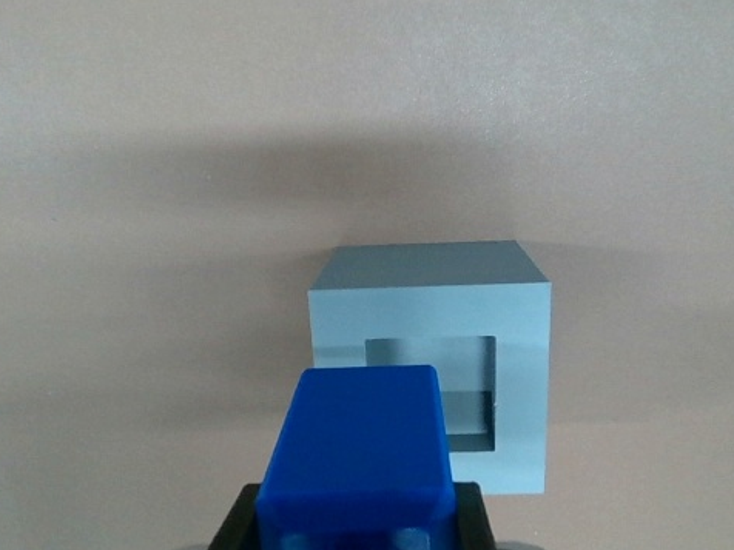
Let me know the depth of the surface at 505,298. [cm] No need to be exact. 22 cm.
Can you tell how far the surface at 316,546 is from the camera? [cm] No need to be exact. 13 cm.
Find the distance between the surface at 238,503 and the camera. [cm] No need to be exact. 14 cm.
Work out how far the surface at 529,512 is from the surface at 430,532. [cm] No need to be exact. 23 cm.
